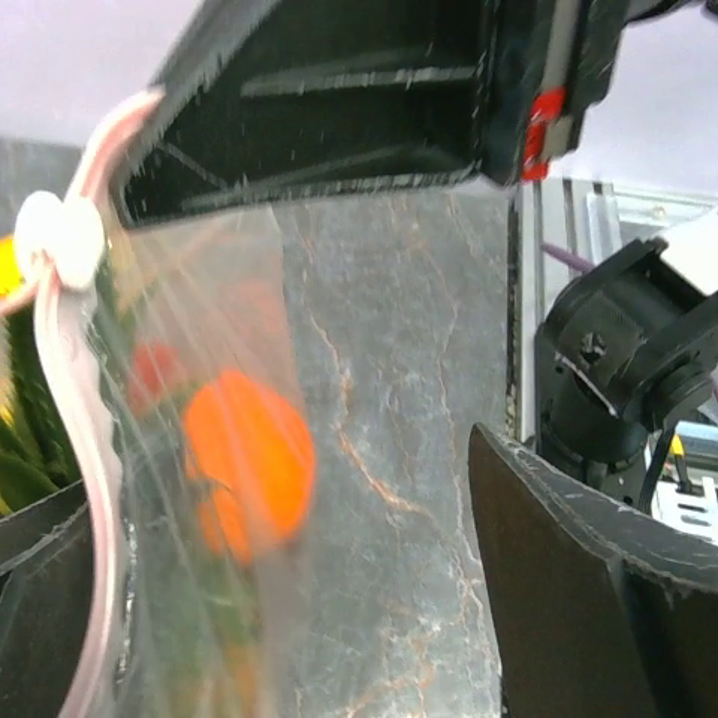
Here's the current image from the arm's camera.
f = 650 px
Prompt: my fingertips and the white slider at pixel [62, 240]: how far apart?
Response: 7.1 cm

